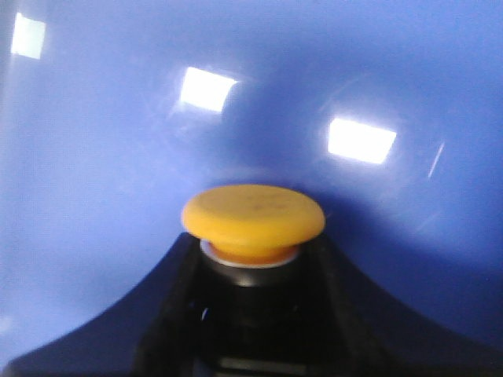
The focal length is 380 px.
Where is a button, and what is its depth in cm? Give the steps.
Position in the image: (253, 221)
Endpoints: (184, 226), (324, 226)
Apparent size = 324 − 184 = 140 px
Actual size ≈ 3.9 cm
Distance = focal length × actual size / apparent size = 380 × 3.9 / 140 = 10.6 cm
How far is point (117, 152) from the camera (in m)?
0.131
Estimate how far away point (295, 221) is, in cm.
10.1
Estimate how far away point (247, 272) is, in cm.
9.6
